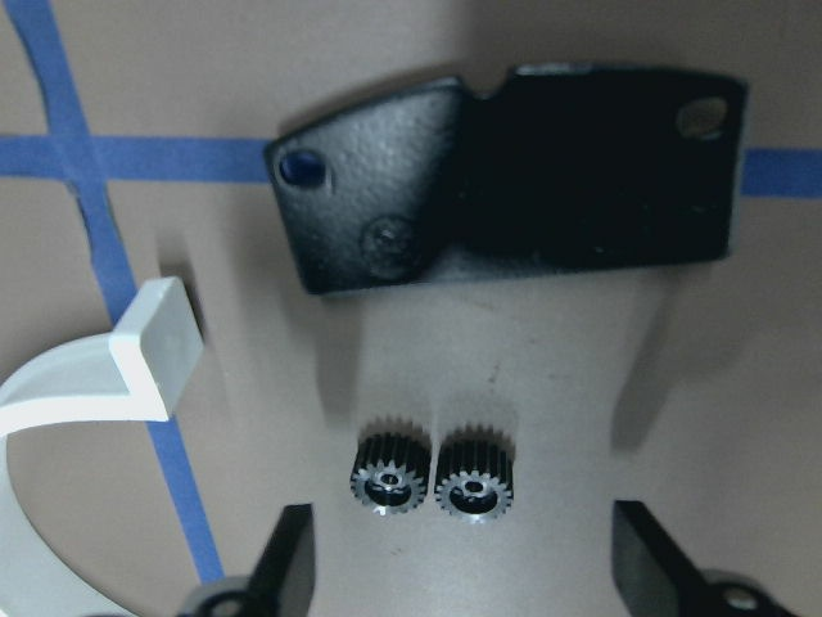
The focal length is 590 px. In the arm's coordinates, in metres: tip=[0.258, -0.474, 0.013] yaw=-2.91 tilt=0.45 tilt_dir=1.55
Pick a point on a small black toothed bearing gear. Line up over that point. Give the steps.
Small black toothed bearing gear: at (389, 474)
Spot straight below the gripper: (462, 488)
Offset right in the picture ≈ -0.022 m
Offset up in the picture ≈ 0.002 m
Picture right, in the arm's axes = (cos(yaw), sin(yaw)) = (cos(-2.91), sin(-2.91)) = (-0.973, -0.230)
Picture up, in the arm's axes = (-sin(yaw), cos(yaw)) = (0.230, -0.973)
Move = offset right × picture right + offset up × picture up = -0.022 × (-0.973, -0.230) + 0.002 × (0.230, -0.973) = (0.022, 0.003) m
Goal = tip + move = (0.258, -0.474) + (0.022, 0.003) = (0.280, -0.471) m
Distance to move = √(0.022² + 0.003²) = 0.022 m
Lined up already (within 0.02 m)? 0.022 ≥ 0.02, so no
